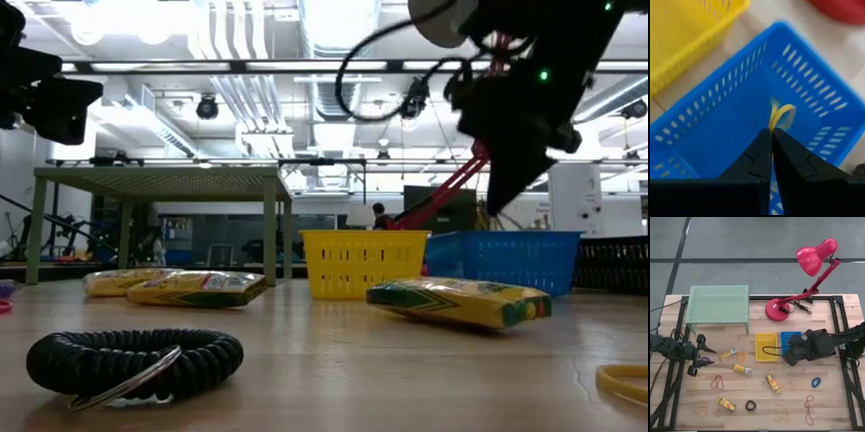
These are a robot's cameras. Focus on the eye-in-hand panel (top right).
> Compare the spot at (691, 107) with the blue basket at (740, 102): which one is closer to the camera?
spot at (691, 107)
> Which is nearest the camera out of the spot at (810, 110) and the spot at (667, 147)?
spot at (667, 147)
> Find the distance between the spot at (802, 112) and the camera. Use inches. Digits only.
8.1
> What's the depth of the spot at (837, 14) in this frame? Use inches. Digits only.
9.1
